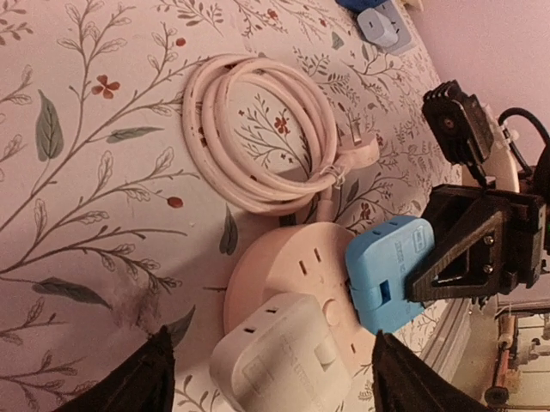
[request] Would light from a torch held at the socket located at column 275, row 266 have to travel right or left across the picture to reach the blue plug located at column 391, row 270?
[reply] Right.
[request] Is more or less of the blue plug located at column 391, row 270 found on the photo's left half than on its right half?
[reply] Less.
